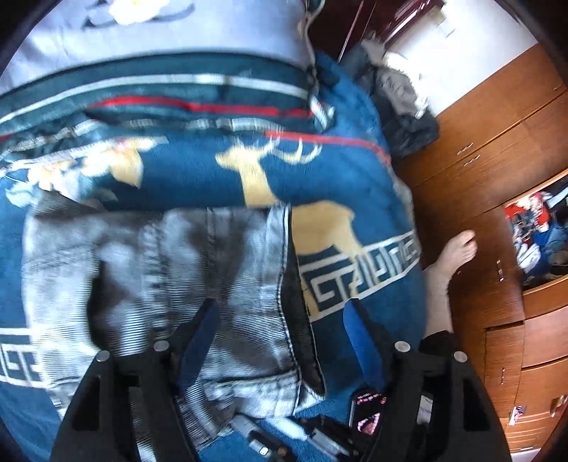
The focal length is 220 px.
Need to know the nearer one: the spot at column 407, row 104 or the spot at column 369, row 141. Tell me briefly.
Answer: The nearer one is the spot at column 369, row 141.
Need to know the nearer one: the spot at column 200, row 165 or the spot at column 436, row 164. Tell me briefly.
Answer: The nearer one is the spot at column 200, row 165.
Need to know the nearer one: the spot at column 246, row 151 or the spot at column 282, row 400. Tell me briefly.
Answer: The nearer one is the spot at column 282, row 400.
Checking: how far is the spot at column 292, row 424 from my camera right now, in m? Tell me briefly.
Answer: The depth is 0.136m.
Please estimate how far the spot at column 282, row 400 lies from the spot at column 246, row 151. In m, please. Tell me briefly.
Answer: They're about 0.253m apart.
